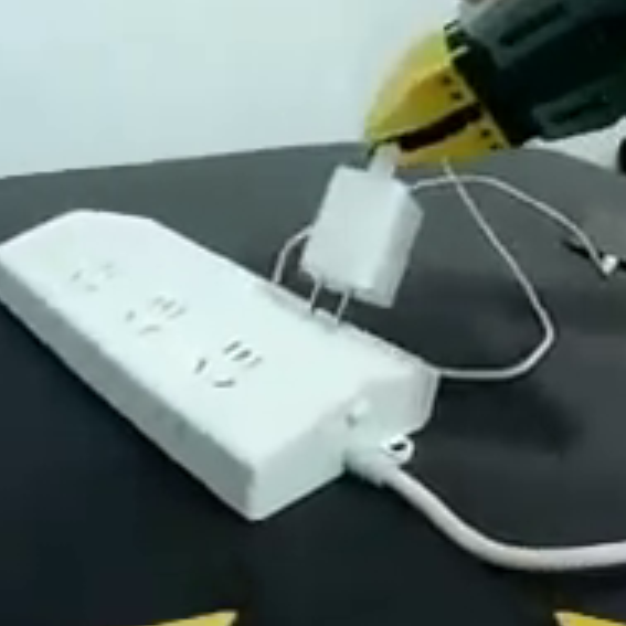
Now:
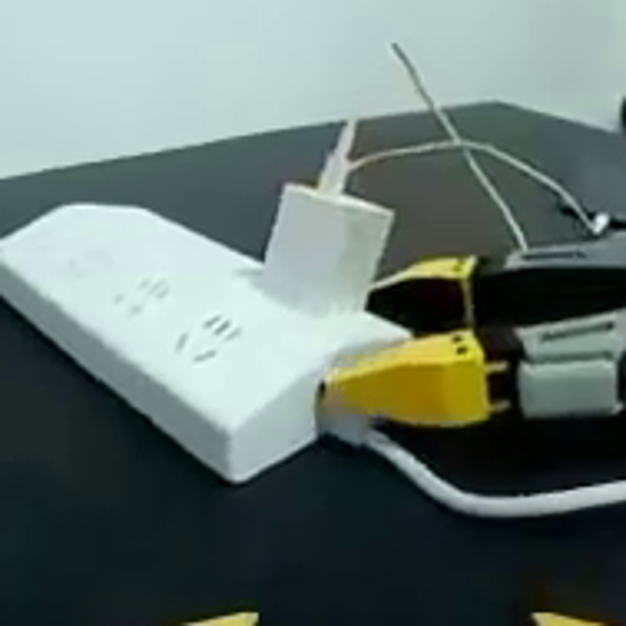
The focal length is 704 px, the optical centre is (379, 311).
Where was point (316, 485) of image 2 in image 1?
[338, 522]
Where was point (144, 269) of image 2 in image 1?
[156, 286]
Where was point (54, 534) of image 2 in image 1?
[58, 565]
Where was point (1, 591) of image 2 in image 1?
[0, 624]
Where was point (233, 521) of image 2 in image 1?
[252, 560]
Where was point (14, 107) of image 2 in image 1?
[21, 107]
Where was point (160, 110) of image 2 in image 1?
[169, 122]
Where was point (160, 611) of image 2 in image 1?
out of view
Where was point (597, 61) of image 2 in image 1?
hidden
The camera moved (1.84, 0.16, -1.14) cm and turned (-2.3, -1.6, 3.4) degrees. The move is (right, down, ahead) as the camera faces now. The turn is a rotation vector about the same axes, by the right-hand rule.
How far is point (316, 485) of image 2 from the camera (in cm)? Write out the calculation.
Match in image 1: (338, 522)
Lens distortion: too large to triangulate
Depth ≈ 24.0 cm
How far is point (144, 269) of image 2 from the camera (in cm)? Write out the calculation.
Match in image 1: (156, 286)
Lens distortion: too large to triangulate
Depth ≈ 30.0 cm
